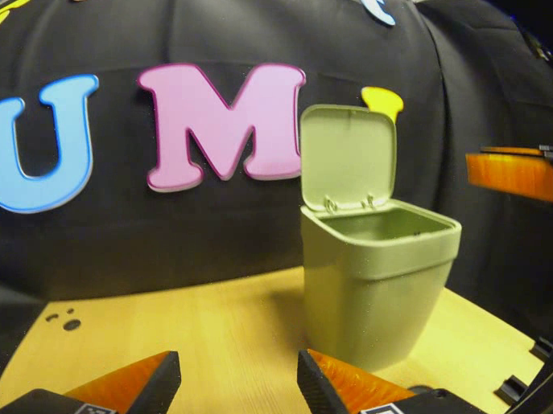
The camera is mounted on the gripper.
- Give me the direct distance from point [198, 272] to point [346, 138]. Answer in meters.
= 0.483
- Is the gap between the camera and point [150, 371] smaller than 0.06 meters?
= no
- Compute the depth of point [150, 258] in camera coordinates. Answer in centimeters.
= 53.3
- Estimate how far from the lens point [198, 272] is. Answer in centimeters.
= 60.2
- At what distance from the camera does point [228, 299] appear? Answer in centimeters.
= 60.5
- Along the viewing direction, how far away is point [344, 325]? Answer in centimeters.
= 30.5
